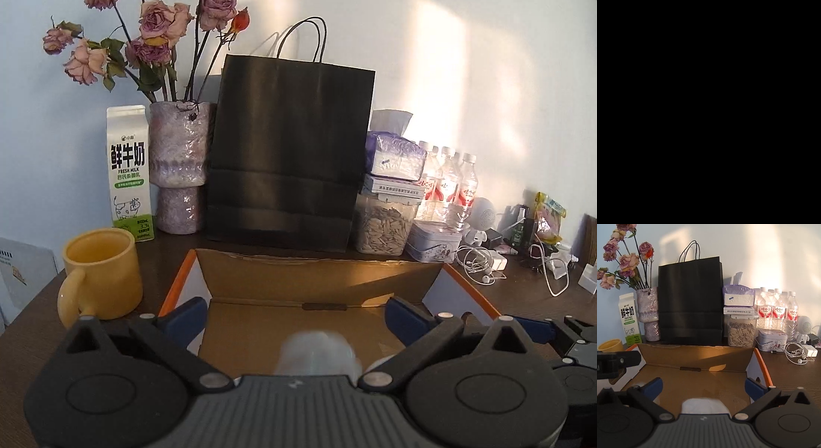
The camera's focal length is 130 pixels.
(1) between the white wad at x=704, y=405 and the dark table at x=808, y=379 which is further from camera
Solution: the dark table
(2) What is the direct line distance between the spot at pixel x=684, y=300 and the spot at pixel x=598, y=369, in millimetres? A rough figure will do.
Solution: about 417 mm
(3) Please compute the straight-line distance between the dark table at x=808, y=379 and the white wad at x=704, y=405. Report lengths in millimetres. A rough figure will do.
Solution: about 287 mm
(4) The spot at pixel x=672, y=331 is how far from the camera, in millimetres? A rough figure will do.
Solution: about 510 mm
